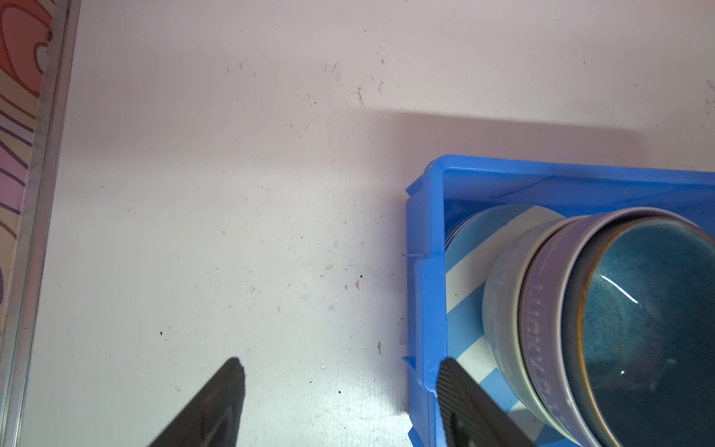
> Give me the depth of the striped plate at [469, 264]. (Unit: inches) Just the number.
10.8
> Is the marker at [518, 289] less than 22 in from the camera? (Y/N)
No marker visible.
> Distance to pixel [277, 330] exceeds distance to pixel [553, 418] by how much, in inches? Just the number.
3.5
